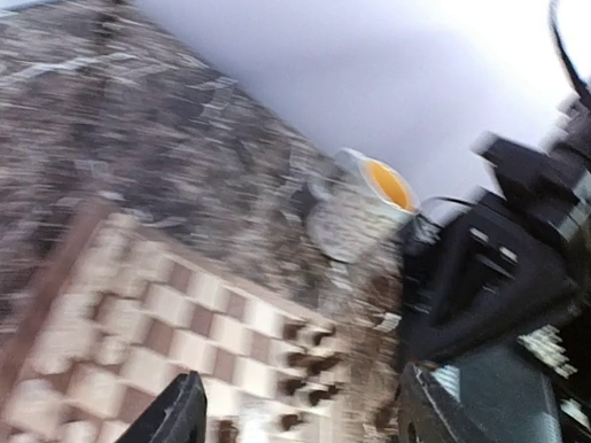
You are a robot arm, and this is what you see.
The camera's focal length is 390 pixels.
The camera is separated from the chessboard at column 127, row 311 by 11 inches.
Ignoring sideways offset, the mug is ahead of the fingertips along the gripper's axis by 14 inches.
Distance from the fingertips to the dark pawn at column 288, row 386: 10 inches.
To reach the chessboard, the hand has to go left.
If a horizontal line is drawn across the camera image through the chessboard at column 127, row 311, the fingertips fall below it.
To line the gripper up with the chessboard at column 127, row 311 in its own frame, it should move 5 inches left and 4 inches down.
